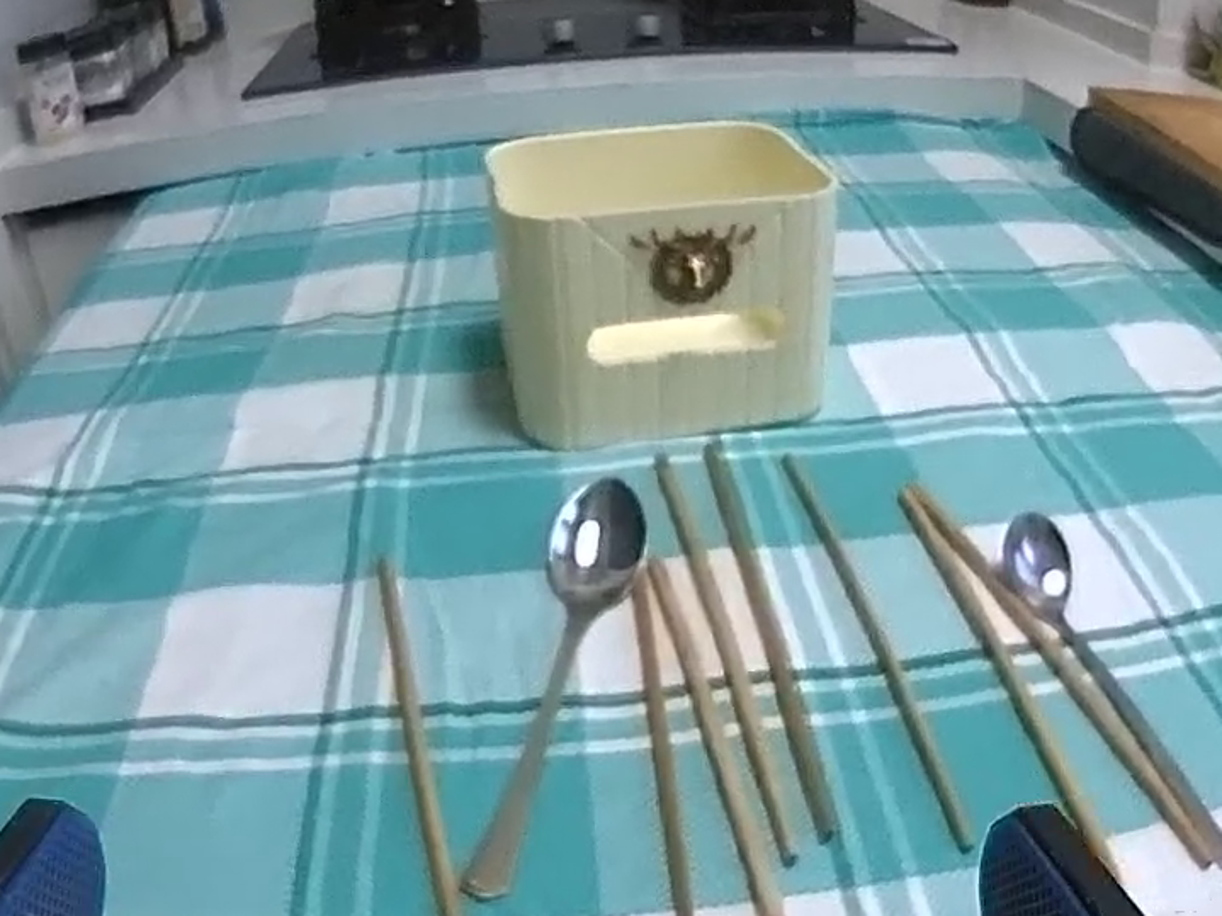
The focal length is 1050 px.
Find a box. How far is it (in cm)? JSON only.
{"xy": [661, 259], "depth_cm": 45.8}
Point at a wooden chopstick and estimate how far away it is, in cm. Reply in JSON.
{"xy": [407, 695], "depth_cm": 38.5}
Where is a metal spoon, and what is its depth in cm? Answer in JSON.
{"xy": [595, 542], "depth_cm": 43.2}
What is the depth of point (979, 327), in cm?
59.3
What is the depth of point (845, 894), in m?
0.304
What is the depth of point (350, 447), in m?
0.535
